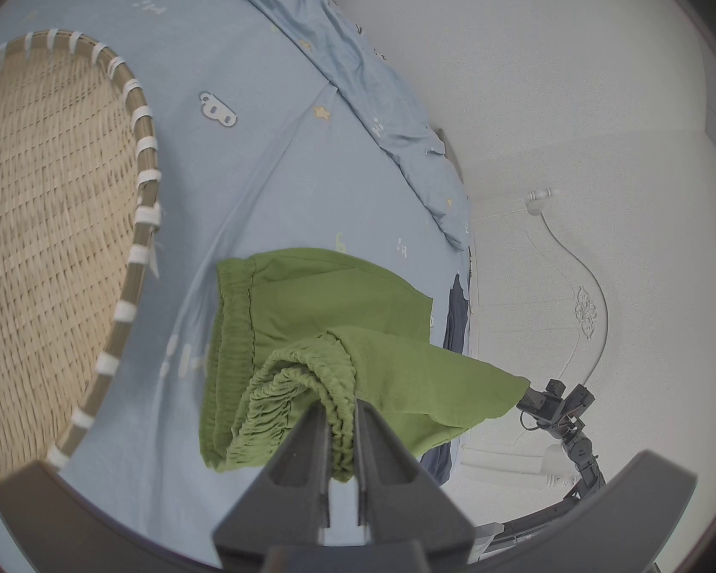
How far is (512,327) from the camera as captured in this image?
896 mm

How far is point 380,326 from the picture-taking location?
12.88 inches

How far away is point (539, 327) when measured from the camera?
81.7 cm

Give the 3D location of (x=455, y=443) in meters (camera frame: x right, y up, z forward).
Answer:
(0.409, -0.640, 0.748)

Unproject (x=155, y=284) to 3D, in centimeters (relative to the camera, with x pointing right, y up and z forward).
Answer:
(-15.5, 0.2, 12.8)

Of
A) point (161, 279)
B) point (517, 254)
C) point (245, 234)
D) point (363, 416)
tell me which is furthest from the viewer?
point (517, 254)

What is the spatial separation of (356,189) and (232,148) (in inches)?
8.66

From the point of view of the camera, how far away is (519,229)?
3.392ft

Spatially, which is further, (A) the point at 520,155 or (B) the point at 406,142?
(A) the point at 520,155

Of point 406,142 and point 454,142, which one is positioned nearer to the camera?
point 406,142

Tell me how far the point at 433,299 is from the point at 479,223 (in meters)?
0.90

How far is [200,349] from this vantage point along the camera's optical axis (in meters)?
0.15

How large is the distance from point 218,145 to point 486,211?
140.8cm

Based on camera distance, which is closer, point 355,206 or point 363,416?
point 363,416

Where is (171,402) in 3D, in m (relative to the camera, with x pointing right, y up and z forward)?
(-0.146, -0.093, 0.125)

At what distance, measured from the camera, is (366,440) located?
0.07 m

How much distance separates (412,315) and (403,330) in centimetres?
5.6

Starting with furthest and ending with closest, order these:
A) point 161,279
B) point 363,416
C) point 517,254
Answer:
point 517,254, point 161,279, point 363,416

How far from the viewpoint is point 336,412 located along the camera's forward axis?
0.08m

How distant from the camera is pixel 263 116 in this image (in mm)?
219

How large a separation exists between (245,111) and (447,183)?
681 mm

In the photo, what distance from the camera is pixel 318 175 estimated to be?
29.1cm

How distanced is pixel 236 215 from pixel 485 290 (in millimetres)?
1155
